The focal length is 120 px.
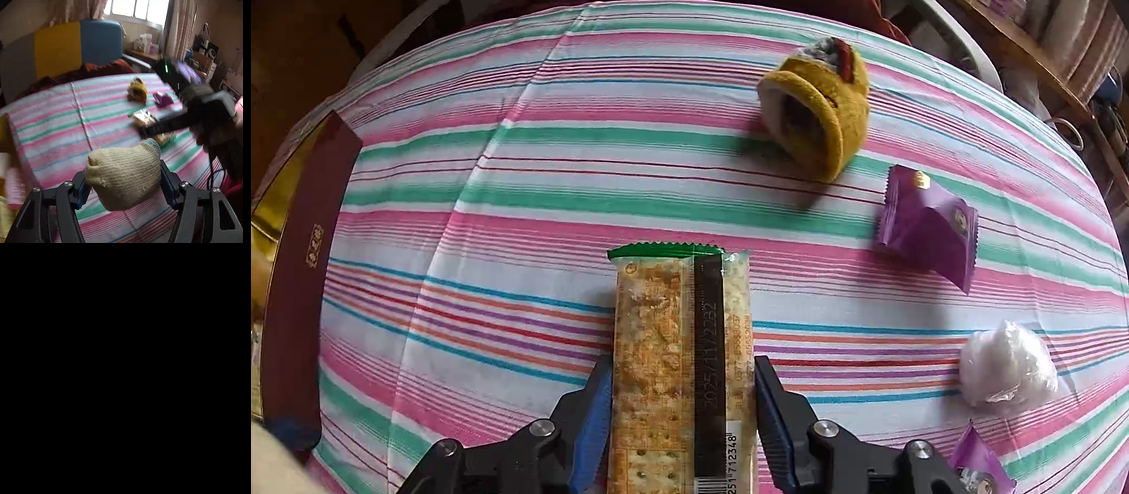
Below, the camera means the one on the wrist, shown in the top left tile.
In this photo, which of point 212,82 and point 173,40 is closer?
point 173,40

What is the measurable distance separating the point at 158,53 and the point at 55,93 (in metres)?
1.472

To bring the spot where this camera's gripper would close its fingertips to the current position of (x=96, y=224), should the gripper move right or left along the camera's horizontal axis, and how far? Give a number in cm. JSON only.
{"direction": "left", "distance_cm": 3.9}

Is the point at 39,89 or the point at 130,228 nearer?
the point at 130,228

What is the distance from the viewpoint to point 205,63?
55.83 inches

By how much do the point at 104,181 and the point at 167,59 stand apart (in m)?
0.151

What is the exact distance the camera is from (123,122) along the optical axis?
26.2cm

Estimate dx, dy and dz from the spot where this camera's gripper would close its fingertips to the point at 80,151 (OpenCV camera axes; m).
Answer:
(-0.079, 0.007, 0.065)

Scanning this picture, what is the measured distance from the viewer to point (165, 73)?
0.436 feet

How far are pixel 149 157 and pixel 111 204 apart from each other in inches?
1.99

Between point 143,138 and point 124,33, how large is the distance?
1.106 m

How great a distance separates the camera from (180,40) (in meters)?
1.115

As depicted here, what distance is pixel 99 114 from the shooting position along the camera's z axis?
0.274m

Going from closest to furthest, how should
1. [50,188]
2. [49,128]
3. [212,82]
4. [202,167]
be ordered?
[50,188] → [202,167] → [49,128] → [212,82]

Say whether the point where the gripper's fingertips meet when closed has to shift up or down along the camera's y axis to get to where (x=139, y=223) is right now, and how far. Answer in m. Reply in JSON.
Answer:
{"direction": "down", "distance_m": 0.090}

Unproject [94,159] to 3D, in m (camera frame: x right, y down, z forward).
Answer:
(-0.020, 0.028, 0.081)

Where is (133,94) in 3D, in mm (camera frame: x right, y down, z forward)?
(35, -83, 344)

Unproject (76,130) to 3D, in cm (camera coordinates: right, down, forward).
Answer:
(-9.4, 1.8, 22.8)

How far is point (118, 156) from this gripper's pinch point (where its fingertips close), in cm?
4.6

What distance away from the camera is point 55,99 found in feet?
1.029

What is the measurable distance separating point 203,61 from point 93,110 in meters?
2.173

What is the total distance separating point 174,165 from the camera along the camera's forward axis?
0.603 ft

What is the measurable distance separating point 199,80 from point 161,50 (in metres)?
1.587

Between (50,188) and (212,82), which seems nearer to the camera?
(50,188)

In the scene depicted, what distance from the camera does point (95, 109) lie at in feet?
0.936

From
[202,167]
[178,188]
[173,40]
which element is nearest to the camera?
[178,188]

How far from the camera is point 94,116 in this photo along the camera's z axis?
26.7 cm
